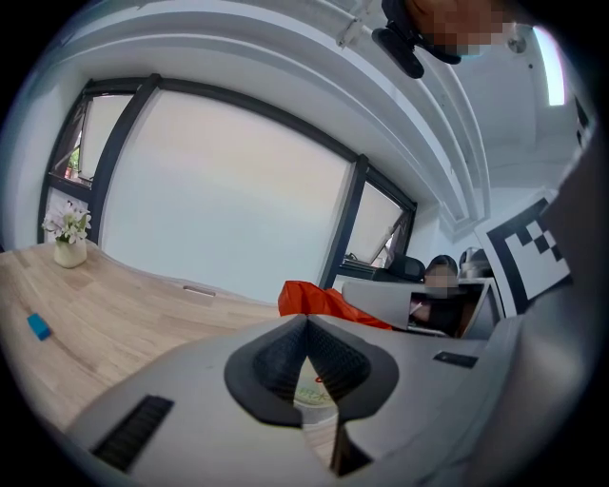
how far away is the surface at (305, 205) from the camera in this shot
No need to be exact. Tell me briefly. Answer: Its depth is about 94 centimeters.
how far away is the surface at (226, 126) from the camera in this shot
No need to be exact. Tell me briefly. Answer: Its depth is about 67 centimeters.
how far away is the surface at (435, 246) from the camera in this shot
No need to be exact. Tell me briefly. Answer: Its depth is about 114 centimeters.
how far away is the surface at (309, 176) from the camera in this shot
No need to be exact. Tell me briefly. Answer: Its depth is about 92 centimeters.
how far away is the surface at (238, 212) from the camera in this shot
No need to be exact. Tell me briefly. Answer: Its depth is about 78 centimeters.
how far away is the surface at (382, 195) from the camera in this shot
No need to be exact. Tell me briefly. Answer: Its depth is about 127 centimeters.
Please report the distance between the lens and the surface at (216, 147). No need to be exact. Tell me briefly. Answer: Estimated at 67 centimeters.
